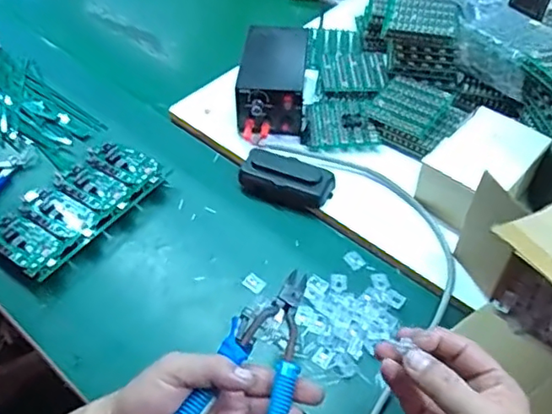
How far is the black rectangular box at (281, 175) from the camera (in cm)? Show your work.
Edges: (239, 168), (332, 194)
Physical span: about 11.0 cm
Apparent span = sqrt((332 - 239)^2 + (194 - 168)^2) = 97 px
Focal length: about 560 px
Depth = focal length * physical span / apparent span = 560 * 11.0 / 97 = 63.5 cm
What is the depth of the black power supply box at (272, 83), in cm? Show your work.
Edges: (273, 26), (263, 139)
Physical span: about 14.2 cm
Apparent span = sqrt((273 - 263)^2 + (139 - 26)^2) = 113 px
Depth = focal length * physical span / apparent span = 560 * 14.2 / 113 = 70.4 cm
